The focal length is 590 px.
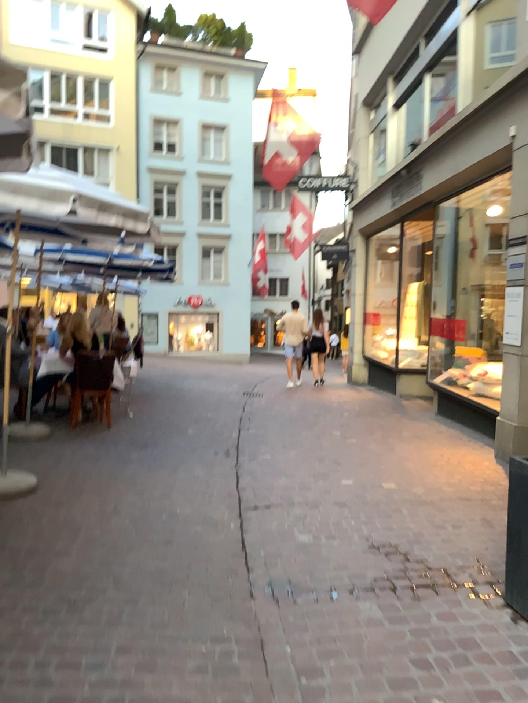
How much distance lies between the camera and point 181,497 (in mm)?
4312

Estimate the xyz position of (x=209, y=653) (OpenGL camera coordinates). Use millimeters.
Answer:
(-216, -1243, -2355)

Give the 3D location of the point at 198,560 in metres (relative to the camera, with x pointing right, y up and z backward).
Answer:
(-0.36, -1.20, -3.25)

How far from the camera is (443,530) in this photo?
12.1ft

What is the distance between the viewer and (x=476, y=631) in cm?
255

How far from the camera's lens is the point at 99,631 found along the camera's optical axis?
2.47 m

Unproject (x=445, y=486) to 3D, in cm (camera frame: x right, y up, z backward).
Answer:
(142, -111, -457)

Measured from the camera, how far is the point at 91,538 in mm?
3447

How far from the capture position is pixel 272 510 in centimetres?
408

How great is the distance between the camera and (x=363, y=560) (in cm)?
327

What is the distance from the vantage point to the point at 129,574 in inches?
119

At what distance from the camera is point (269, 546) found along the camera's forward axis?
347 centimetres

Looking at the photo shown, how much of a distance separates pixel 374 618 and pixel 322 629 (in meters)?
0.26

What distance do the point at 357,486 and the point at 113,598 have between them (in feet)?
7.72
